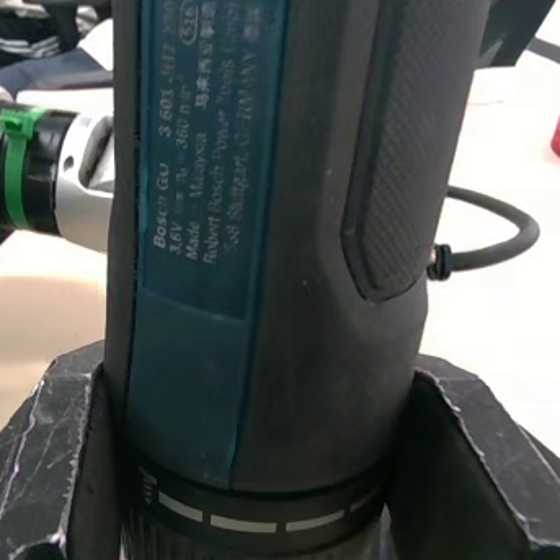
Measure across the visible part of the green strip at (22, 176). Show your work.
True size: about 4.9 cm
Edge pixels: (22, 108), (22, 227)
Size in pixels = 227 - 108 = 119 px
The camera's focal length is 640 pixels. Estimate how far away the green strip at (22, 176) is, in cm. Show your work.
Depth = focal length * true size / size in pixels = 640 * 4.9 / 119 = 26.4 cm
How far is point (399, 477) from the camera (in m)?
0.083
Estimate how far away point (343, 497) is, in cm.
7.4
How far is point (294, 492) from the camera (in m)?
0.071
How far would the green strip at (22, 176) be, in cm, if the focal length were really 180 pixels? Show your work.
Depth = focal length * true size / size in pixels = 180 * 4.9 / 119 = 7.4 cm
